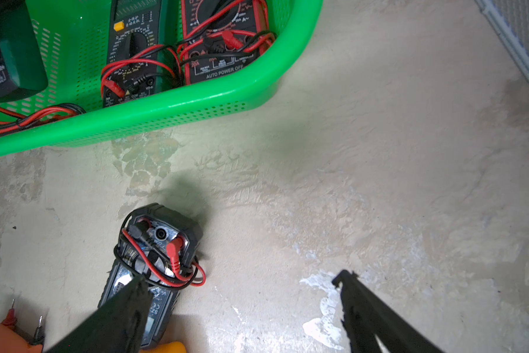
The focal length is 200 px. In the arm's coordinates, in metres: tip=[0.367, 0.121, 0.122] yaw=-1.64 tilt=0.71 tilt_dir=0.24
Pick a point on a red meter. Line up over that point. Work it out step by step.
Red meter: pixel (221, 40)
Going straight down, the gripper lands at: (272, 253)
Offset right in the image ≈ -0.038 m
Offset up in the image ≈ 0.191 m
Image right, in the arm's axes = (cos(yaw), sin(yaw)) = (cos(-1.64), sin(-1.64)) = (-0.069, -0.998)
Image up, in the arm's axes = (-sin(yaw), cos(yaw)) = (0.998, -0.069)
Move = offset right × image right + offset up × image up = -0.038 × (-0.069, -0.998) + 0.191 × (0.998, -0.069) = (0.193, 0.025) m
New position = tip + move = (0.367, 0.121) + (0.193, 0.025) = (0.560, 0.146) m
Distance to move = √(0.193² + 0.025²) = 0.195 m
Lined up before the move (within 0.02 m)? 0.195 ≥ 0.02, so no
